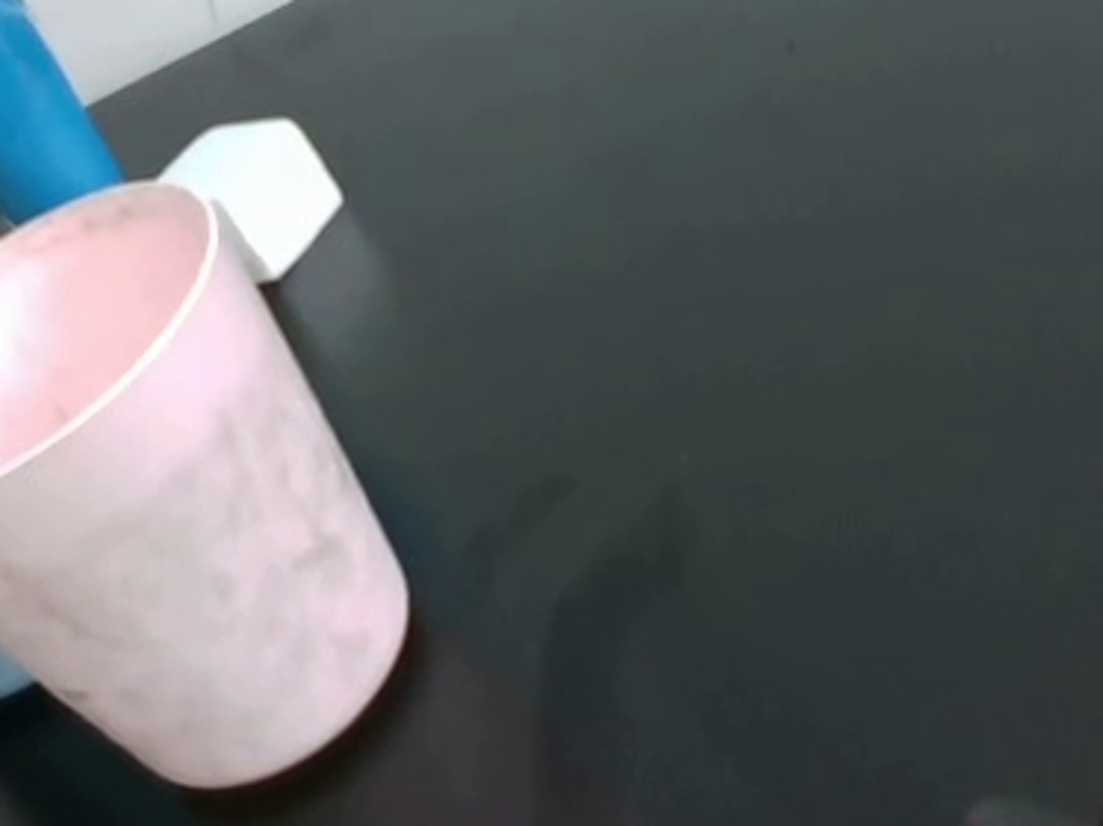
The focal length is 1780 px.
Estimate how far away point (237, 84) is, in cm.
45.1
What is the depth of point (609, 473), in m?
0.27
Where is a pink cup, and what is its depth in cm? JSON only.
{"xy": [122, 491], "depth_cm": 22.3}
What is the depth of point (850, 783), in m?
0.21
